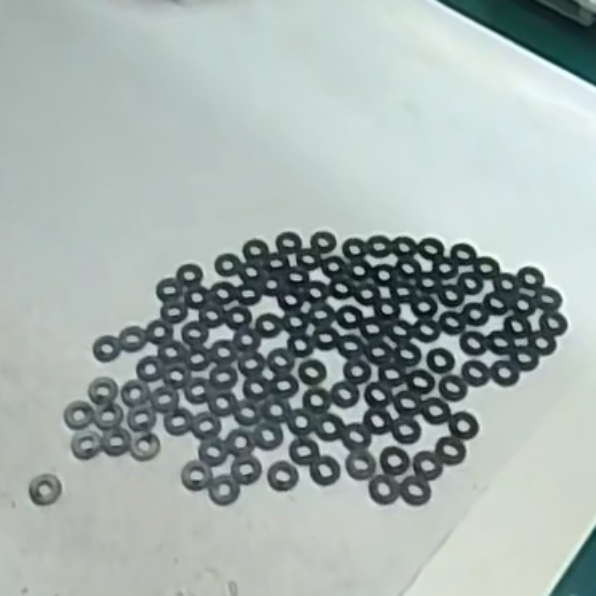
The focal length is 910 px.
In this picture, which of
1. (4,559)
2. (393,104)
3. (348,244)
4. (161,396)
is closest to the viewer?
(4,559)

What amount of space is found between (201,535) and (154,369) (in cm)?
6.4

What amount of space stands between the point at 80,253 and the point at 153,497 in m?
0.11

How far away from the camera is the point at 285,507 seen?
12.62 inches

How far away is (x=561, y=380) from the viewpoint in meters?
0.35

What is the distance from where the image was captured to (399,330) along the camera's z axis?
355mm

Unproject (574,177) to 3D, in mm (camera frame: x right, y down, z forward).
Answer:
(118, -53, 395)

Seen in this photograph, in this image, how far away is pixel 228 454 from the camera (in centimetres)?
32.6

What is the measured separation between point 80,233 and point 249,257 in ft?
0.23

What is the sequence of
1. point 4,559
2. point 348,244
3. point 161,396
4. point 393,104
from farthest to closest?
point 393,104 > point 348,244 > point 161,396 > point 4,559

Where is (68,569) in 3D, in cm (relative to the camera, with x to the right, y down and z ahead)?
(-7.5, 8.8, 30.4)

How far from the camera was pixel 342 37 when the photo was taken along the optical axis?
0.43 meters

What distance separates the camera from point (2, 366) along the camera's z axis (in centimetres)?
34.3

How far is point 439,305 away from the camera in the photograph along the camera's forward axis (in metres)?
0.36

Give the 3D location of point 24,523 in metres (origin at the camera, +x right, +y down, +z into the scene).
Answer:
(-0.092, 0.075, 0.312)

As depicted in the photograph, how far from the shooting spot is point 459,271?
14.55 inches

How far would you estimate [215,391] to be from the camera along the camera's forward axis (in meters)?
0.34

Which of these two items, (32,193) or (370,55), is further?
(370,55)

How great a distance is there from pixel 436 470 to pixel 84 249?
0.16m

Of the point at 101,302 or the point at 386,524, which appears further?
the point at 101,302

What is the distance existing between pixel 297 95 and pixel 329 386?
0.14m

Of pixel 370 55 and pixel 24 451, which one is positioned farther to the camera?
pixel 370 55

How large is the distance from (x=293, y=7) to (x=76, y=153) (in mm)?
134
